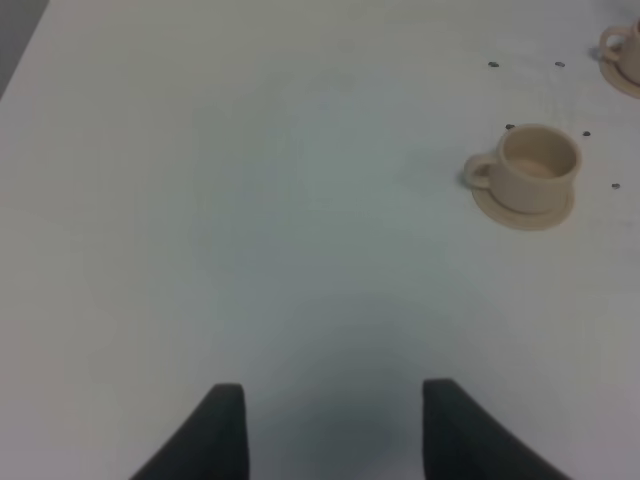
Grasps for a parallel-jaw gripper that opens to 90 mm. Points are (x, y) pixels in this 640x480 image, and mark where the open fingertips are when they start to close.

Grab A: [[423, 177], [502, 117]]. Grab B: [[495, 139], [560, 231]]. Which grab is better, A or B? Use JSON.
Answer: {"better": "B", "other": "misses"}

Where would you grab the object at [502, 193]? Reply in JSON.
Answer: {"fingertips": [[449, 161], [581, 206]]}

